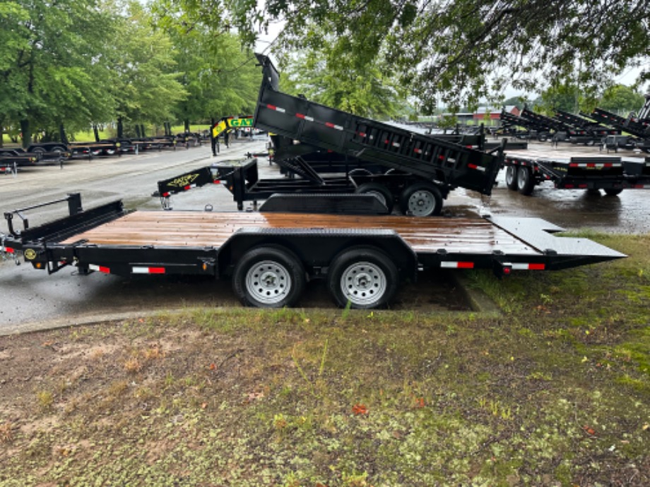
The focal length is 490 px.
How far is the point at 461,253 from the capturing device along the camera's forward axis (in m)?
5.24

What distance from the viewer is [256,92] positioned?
191ft

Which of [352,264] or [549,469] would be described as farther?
[352,264]

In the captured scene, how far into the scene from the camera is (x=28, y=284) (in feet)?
21.0

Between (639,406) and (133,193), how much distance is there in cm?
1413

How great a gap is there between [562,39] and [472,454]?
5.78 m

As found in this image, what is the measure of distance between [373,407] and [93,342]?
104 inches

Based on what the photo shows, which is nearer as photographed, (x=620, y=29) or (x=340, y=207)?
(x=620, y=29)

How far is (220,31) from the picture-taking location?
579 cm

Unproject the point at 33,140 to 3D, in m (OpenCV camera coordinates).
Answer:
(-24.72, -8.72, 41.31)

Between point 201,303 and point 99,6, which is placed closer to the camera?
point 201,303

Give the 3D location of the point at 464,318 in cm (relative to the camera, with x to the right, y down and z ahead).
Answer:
(139, 75, 484)

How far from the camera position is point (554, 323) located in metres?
4.78

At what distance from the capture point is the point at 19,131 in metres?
33.5

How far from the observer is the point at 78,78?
26250 mm

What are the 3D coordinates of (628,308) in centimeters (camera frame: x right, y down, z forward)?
(319, 68, 512)

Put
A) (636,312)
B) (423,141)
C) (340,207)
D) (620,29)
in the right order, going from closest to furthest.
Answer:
(636,312) < (620,29) < (340,207) < (423,141)

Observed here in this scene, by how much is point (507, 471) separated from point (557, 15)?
561 cm

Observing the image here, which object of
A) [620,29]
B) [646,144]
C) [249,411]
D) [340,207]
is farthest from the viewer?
[646,144]

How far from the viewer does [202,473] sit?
2.78 meters

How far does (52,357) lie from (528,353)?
403cm

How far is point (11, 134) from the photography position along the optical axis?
36438 millimetres

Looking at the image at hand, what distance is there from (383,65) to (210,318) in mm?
5025
